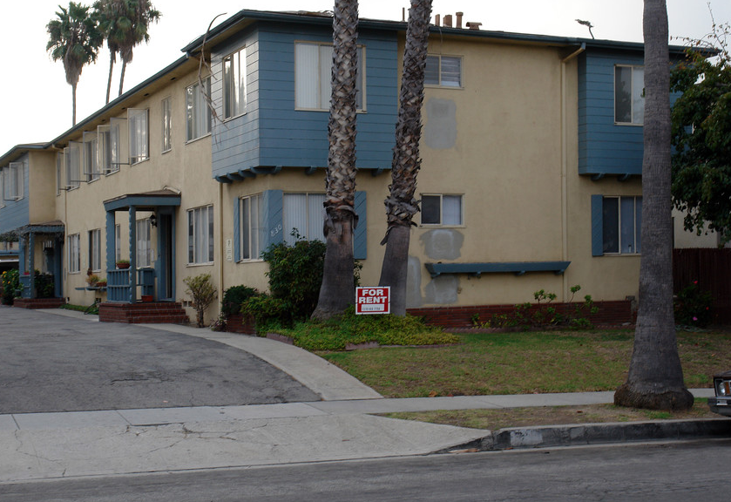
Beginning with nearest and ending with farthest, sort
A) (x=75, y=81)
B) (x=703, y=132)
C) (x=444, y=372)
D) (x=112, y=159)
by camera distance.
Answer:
(x=444, y=372) < (x=703, y=132) < (x=112, y=159) < (x=75, y=81)

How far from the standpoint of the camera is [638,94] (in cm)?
2215

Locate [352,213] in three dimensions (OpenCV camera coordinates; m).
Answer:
(-0.26, -0.74, 17.84)

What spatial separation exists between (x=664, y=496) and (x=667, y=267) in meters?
5.24

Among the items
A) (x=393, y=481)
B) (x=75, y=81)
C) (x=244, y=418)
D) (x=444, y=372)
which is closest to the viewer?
(x=393, y=481)

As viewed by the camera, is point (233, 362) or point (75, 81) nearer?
point (233, 362)

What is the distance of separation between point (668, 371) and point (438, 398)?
3.21 m

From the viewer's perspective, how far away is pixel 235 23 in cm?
1921

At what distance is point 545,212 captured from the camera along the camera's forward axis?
2167 cm

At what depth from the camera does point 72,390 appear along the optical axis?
12.7 metres

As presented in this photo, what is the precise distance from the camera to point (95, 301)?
3070 centimetres

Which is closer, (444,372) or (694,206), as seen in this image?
(444,372)

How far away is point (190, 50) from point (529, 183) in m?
8.78

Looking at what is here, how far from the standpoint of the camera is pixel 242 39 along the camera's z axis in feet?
65.1

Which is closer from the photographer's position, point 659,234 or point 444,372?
point 659,234

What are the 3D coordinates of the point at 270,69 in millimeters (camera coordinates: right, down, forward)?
(-2024, -3873, 19073)

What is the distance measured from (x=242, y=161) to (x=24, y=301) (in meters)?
18.8

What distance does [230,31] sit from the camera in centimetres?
1991

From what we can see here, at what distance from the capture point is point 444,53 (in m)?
20.8

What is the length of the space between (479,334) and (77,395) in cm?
976

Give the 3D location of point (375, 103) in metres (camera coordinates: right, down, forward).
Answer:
(0.21, -3.28, 19.82)

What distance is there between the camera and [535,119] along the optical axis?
2163 cm

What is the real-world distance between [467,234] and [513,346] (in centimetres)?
446
